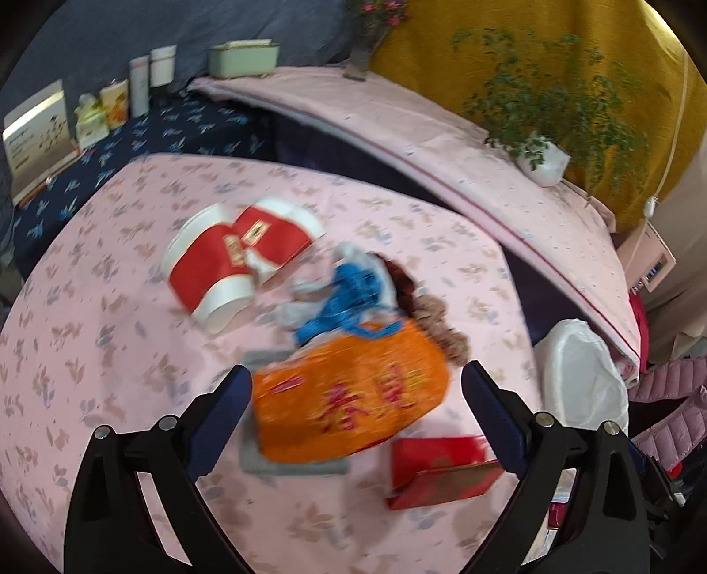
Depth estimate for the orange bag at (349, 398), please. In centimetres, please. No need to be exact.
16 cm
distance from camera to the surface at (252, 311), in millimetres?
229 mm
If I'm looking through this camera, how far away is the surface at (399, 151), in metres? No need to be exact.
0.43 m
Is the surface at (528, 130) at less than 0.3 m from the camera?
Nope
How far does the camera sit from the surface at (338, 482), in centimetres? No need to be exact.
16 cm
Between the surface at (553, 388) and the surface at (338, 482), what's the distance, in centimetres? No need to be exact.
25 cm
